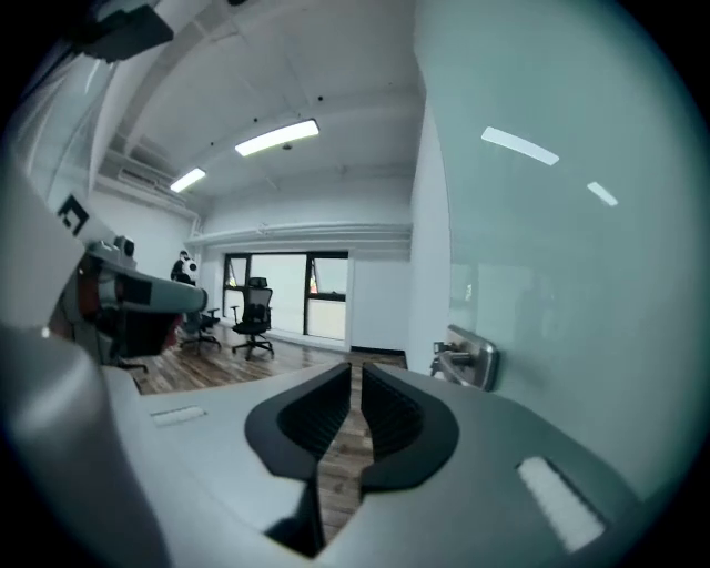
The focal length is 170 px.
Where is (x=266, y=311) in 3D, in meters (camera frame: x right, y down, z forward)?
(-1.449, 0.477, 2.484)

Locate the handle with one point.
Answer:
[466, 357]

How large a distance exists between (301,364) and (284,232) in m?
2.137

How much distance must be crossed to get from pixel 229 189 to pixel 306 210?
2298 millimetres

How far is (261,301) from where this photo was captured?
8.186ft

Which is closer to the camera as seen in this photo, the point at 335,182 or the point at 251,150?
the point at 251,150

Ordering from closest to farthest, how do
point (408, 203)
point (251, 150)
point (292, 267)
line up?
point (251, 150) < point (408, 203) < point (292, 267)

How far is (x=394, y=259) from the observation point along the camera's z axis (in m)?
2.614

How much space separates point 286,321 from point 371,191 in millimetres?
2894

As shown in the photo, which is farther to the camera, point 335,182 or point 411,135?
point 335,182

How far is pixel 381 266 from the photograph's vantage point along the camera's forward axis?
265.8 centimetres

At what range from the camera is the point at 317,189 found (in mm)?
2812

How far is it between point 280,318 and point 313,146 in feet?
10.450

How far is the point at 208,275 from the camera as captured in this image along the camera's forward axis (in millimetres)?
3388

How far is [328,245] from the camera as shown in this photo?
2.866 meters

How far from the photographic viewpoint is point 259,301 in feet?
8.148

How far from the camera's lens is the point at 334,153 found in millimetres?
2331

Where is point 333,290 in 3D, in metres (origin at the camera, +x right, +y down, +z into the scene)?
(-0.428, 0.156, 3.010)
